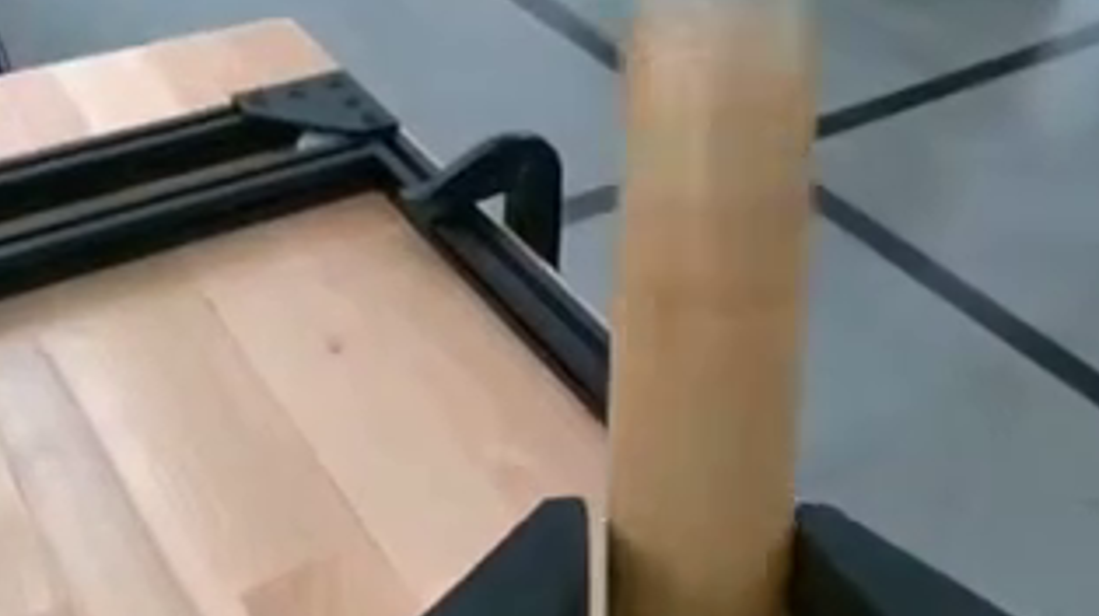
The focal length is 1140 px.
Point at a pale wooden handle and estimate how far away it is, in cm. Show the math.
Position in the image: (705, 404)
Edge pixels: (612, 479), (794, 489)
Span in the image = sqrt((794 - 612)**2 + (489 - 479)**2) = 182 px
True span ~ 1.6 cm
Depth = focal length * true span / span in the image = 1140 * 1.6 / 182 = 10.0 cm
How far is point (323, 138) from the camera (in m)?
0.54
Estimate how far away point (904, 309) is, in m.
1.90
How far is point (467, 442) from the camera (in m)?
0.42
